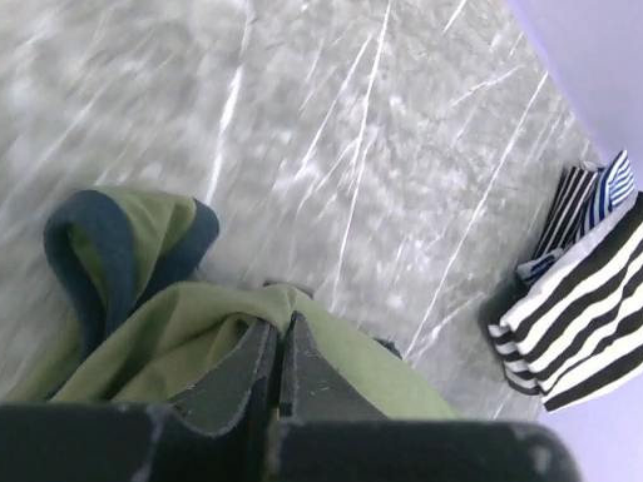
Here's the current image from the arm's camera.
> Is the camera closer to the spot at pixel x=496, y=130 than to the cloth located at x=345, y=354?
No
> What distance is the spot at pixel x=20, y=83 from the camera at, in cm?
Roughly 18.1 cm from the viewpoint.
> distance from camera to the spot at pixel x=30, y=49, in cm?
It's roughly 18.1 cm from the lens.
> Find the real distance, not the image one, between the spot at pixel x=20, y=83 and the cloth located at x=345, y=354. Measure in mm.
Approximately 158 mm.
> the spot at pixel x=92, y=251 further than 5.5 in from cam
Yes
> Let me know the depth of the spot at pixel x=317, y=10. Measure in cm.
It's 27.2 cm away.
